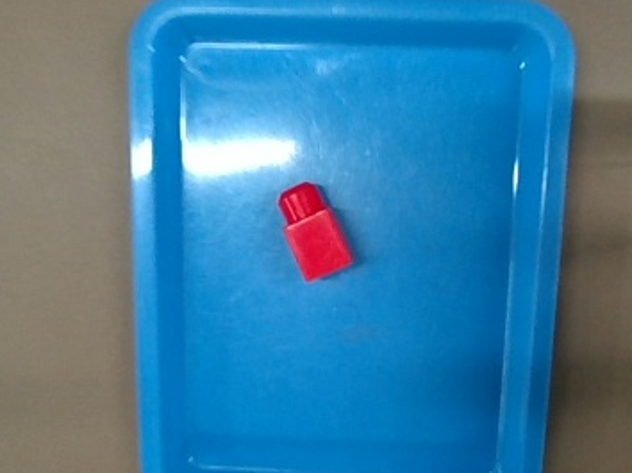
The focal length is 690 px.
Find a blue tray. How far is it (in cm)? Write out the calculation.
Position in the image: (372, 393)
Edges: (135, 256), (558, 265)
Span in pixels = sqrt((558 - 135)^2 + (265 - 256)^2) = 423 px
Real span ≈ 26.2 cm
Distance from the camera = focal length * real span / span in pixels = 690 * 26.2 / 423 = 42.7 cm
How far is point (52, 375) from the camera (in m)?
0.473
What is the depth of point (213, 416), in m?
0.475
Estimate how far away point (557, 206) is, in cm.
42.1
